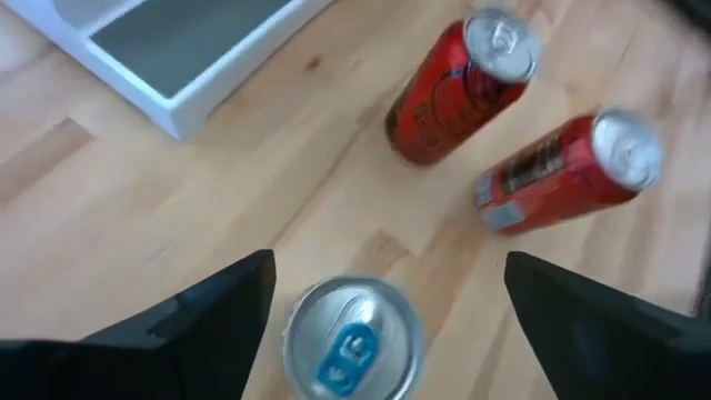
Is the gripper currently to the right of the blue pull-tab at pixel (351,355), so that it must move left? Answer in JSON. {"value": true}
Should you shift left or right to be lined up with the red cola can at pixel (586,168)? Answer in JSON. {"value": "right"}
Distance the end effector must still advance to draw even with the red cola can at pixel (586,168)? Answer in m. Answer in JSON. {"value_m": 0.117}
